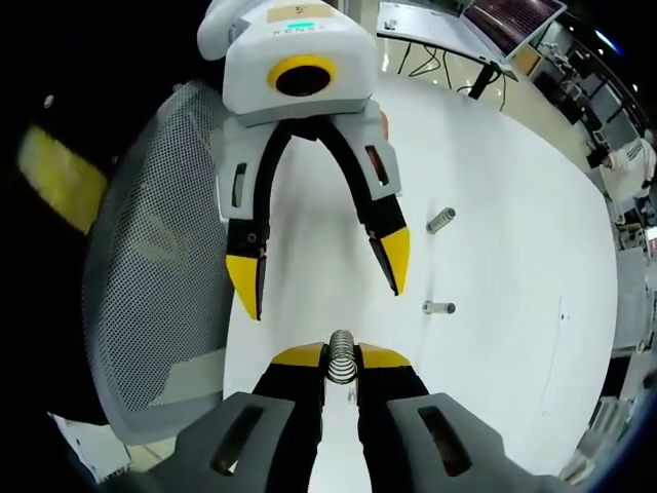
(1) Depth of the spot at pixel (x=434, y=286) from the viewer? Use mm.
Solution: 256
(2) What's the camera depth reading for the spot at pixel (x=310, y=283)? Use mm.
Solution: 255
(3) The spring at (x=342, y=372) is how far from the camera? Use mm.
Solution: 101
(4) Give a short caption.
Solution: Two grippers above a white table
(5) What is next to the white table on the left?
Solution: A grey mesh chair back
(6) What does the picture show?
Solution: A gripper with yellow-tipped fingers holds a metal spring over a white table, facing another open gripper, with small metal parts lying nearby.
